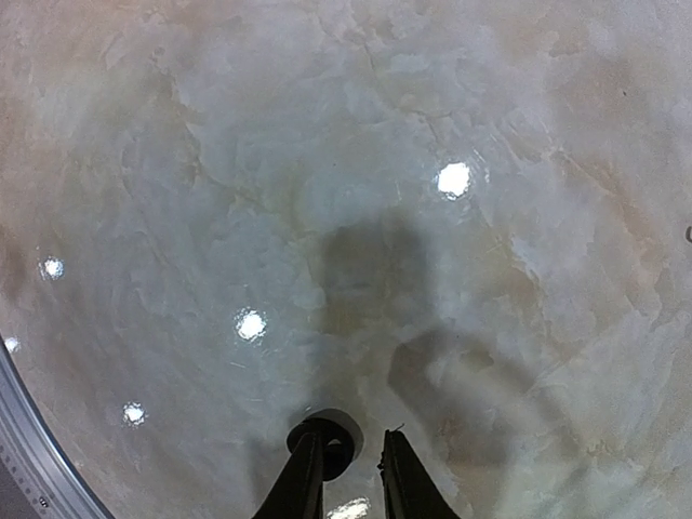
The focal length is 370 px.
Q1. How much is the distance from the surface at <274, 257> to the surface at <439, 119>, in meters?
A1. 0.076

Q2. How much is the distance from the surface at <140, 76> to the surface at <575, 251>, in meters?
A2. 0.194

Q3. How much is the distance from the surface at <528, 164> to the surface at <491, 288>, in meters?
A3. 0.044

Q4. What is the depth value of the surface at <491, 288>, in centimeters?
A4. 11.8

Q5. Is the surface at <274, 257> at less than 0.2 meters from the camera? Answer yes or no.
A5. Yes.

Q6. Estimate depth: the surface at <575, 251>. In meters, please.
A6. 0.111

